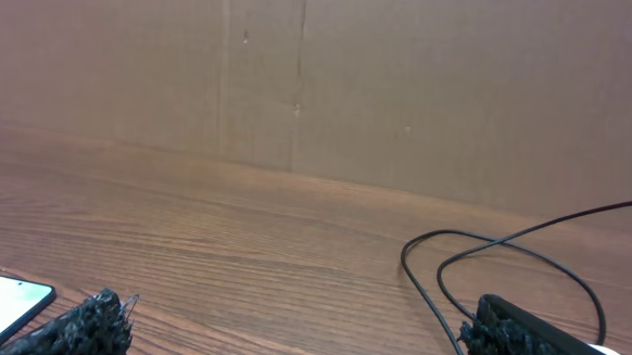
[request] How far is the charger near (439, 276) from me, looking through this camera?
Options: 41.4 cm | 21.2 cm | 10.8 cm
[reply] 41.4 cm
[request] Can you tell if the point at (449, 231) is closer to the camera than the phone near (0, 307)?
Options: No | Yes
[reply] No
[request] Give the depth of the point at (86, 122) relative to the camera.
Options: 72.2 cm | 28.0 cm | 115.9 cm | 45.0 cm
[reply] 72.2 cm
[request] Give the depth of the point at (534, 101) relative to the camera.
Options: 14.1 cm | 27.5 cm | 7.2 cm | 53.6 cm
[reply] 53.6 cm
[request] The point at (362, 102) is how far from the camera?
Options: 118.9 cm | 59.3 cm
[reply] 59.3 cm
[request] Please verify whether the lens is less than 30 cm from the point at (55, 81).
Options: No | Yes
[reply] No
